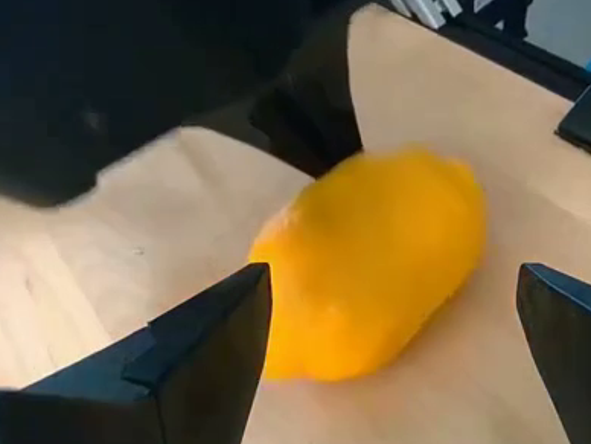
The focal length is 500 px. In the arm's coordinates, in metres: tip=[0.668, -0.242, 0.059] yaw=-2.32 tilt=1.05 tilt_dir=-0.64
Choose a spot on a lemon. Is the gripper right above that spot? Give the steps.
Lemon: at (367, 286)
Where the gripper would land: (408, 321)
Error right in the picture ≈ -0.009 m
Error up in the picture ≈ 0.005 m
Picture right, in the arm's axes = (cos(yaw), sin(yaw)) = (cos(-2.32), sin(-2.32)) = (-0.681, -0.732)
Picture up, in the arm's axes = (-sin(yaw), cos(yaw)) = (0.732, -0.681)
Move = error right × picture right + error up × picture up = -0.009 × (-0.681, -0.732) + 0.005 × (0.732, -0.681) = (0.010, 0.003) m
Target = tip + move = (0.668, -0.242) + (0.010, 0.003) = (0.678, -0.239) m
Length of the move = √(0.010² + 0.003²) = 0.010 m
Lined up (within 0.02 m)? 0.010 < 0.02, so yes
